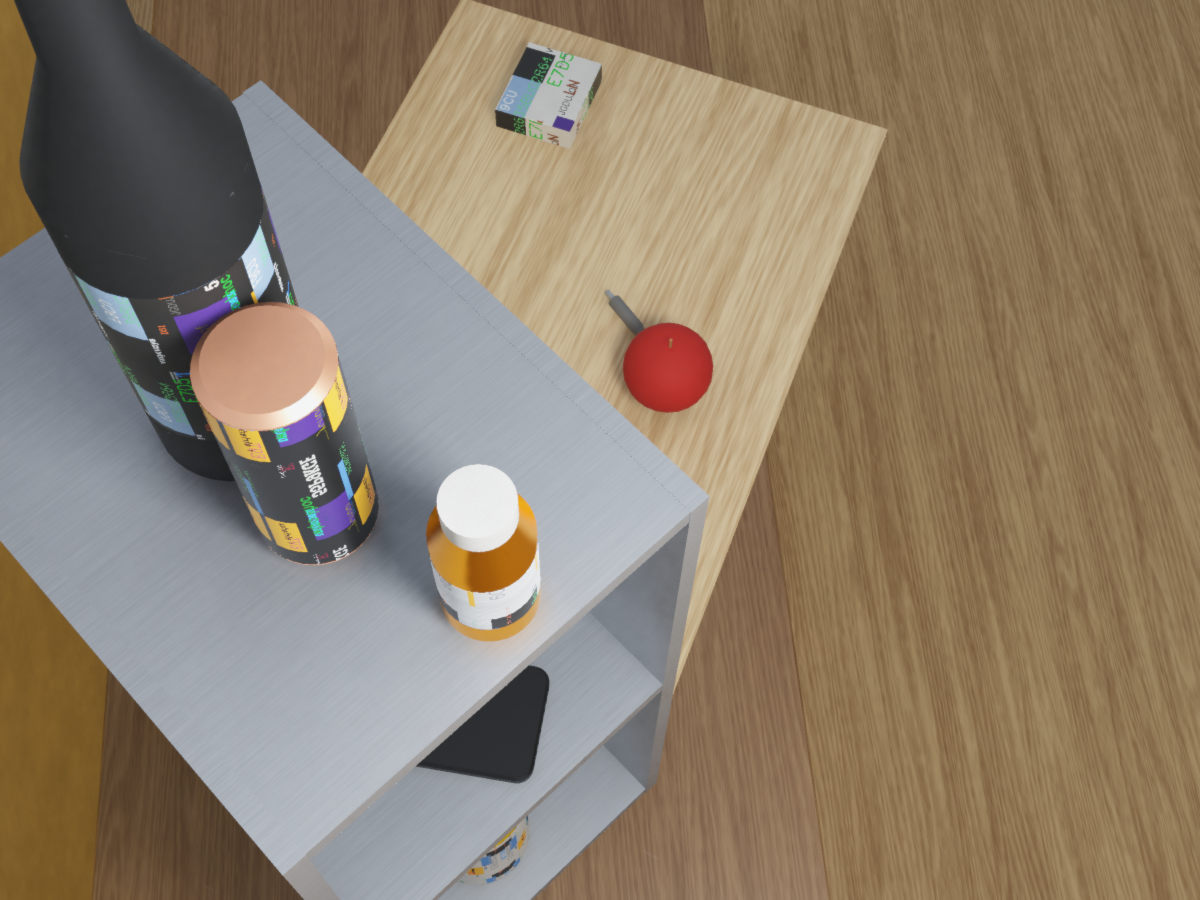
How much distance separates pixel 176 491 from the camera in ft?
2.188

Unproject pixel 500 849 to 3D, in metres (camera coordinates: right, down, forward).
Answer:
(-0.065, 0.262, 0.994)

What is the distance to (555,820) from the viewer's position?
1.093m

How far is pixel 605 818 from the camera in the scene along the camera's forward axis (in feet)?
3.590

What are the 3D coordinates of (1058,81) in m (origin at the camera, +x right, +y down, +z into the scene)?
(0.673, -0.541, 2.225)

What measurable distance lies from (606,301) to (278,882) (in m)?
0.543

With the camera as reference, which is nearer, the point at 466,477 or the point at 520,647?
the point at 466,477

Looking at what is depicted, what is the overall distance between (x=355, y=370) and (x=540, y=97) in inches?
28.86

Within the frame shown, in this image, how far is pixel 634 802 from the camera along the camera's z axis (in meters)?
1.110

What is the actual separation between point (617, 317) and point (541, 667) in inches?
18.76

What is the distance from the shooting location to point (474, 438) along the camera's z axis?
68.0cm

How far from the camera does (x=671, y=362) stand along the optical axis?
1.202m

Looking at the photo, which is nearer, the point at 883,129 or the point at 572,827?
the point at 572,827

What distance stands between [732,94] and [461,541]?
936 mm

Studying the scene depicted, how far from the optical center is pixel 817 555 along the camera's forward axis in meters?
1.883

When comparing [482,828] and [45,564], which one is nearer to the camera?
[45,564]

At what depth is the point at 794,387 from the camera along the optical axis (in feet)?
6.527
